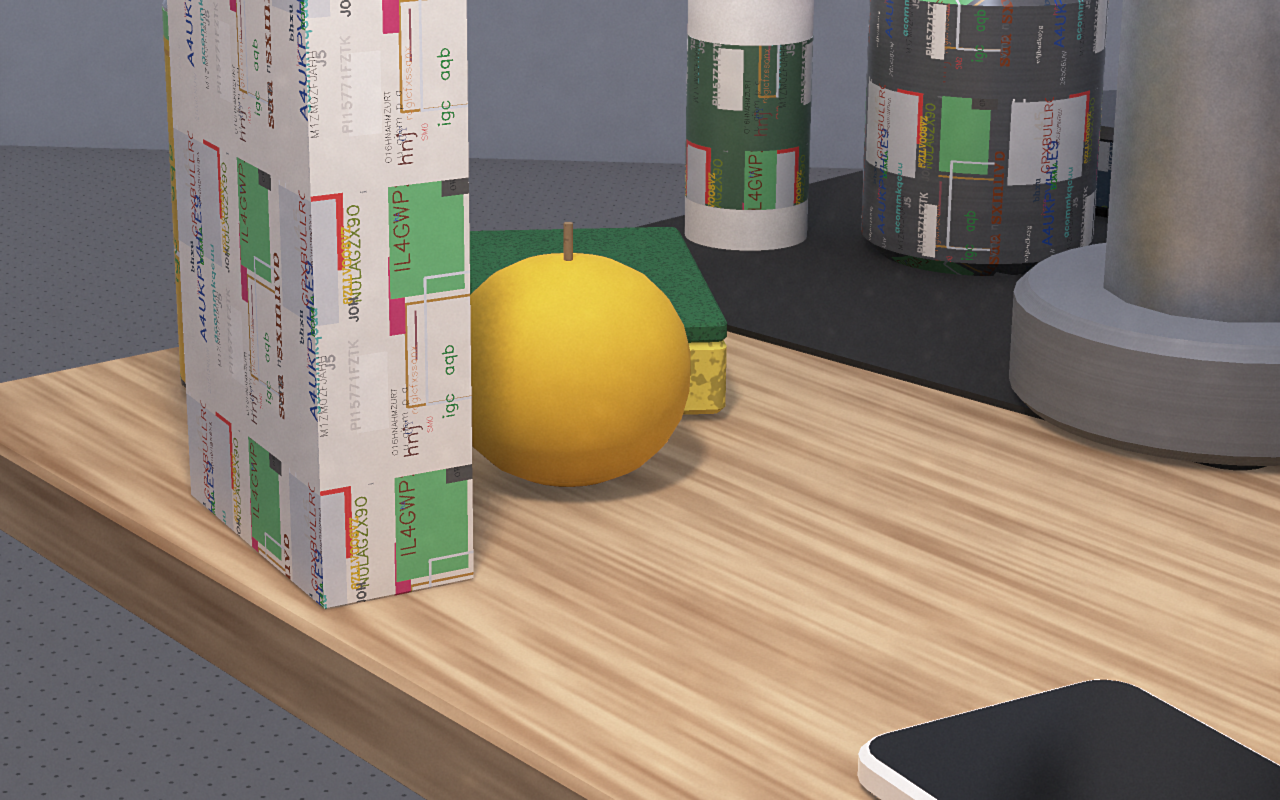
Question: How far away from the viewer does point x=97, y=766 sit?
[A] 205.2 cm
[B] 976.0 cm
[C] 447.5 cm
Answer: [A]

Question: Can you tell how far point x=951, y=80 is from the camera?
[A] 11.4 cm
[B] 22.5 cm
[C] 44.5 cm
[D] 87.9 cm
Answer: [D]

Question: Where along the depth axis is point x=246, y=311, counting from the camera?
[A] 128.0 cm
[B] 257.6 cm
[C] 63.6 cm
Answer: [C]

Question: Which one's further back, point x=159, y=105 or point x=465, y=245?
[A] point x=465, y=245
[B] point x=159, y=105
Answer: [B]

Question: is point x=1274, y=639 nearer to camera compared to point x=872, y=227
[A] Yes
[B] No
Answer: [A]

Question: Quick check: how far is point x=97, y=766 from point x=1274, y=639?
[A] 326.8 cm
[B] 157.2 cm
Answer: [B]

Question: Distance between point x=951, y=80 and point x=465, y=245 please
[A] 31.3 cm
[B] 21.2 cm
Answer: [A]

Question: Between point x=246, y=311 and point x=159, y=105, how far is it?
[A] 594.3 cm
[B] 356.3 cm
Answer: [B]

